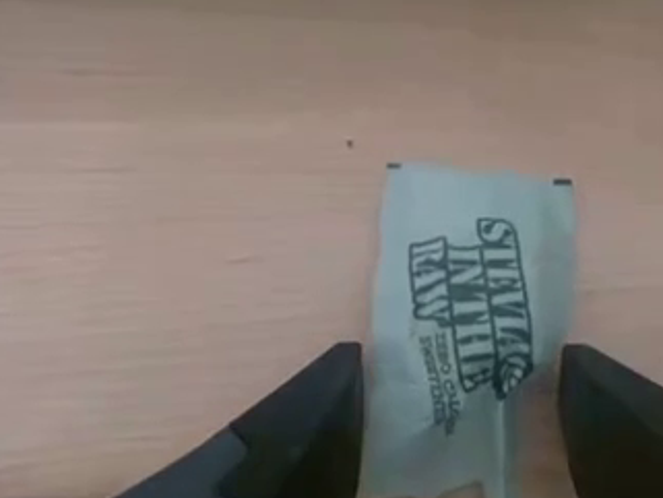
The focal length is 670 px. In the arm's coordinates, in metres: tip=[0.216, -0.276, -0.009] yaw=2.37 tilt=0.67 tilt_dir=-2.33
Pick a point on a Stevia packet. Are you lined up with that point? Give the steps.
Stevia packet: pixel (469, 323)
Going straight down, the gripper lands at: (466, 387)
Gap right in the picture ≈ 0.001 m
Gap up in the picture ≈ 0.011 m
Picture right, in the arm's axes = (cos(yaw), sin(yaw)) = (cos(2.37), sin(2.37)) = (-0.717, 0.697)
Picture up, in the arm's axes = (-sin(yaw), cos(yaw)) = (-0.697, -0.717)
Move = gap right * picture right + gap up * picture up = 0.001 * (-0.717, 0.697) + 0.011 * (-0.697, -0.717) = (-0.008, -0.007) m
Goal = tip + move = (0.216, -0.276) + (-0.008, -0.007) = (0.208, -0.283) m
Length of the move = sqrt((-0.008)^2 + (-0.007)^2) = 0.011 m
Lined up (within 0.02 m)? 0.011 < 0.02, so yes
